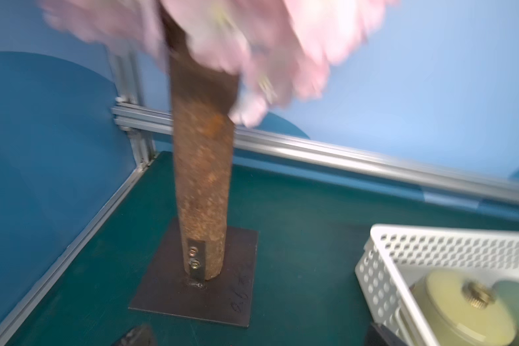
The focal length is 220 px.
How far is it, along the gripper's heading, from the fingertips to the yellow canister at (x=470, y=319)?
[A] 0.042 meters
[B] 0.127 meters
[C] 0.073 meters
[D] 0.220 meters
C
does the gripper need to shift left to line up with the yellow canister at (x=470, y=319)
[A] No
[B] Yes
A
